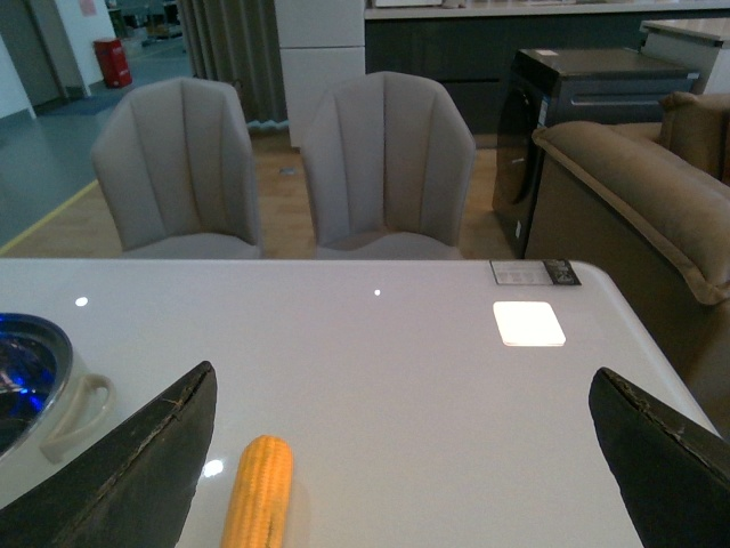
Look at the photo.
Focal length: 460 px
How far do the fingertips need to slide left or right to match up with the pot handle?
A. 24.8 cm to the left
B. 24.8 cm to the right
A
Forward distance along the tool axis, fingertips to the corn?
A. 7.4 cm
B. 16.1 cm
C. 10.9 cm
B
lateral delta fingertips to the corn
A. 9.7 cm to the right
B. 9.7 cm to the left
B
